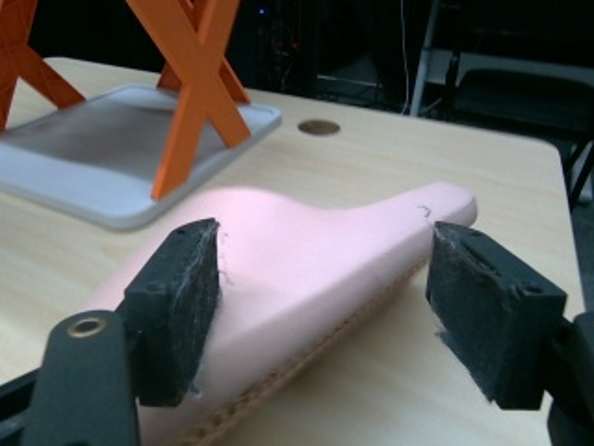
> Estimate the camera's range to the spot at pixel (550,65). [centimeters]
152.6 centimetres
> Work out how far the spot at pixel (563,380) is from the camera's viewpoint. [centimeters]
6.6 centimetres
> how far between the spot at pixel (550,65) and the spot at pixel (483,285)
[centimeters]
181.9 centimetres
> Is the separation between the spot at pixel (225,179) and the camera under 56 centimetres?
yes
> please estimate depth for the spot at pixel (154,136)
[centimeters]
40.9 centimetres
> Depth estimate for the spot at pixel (466,47), please. [centimeters]
177.8 centimetres
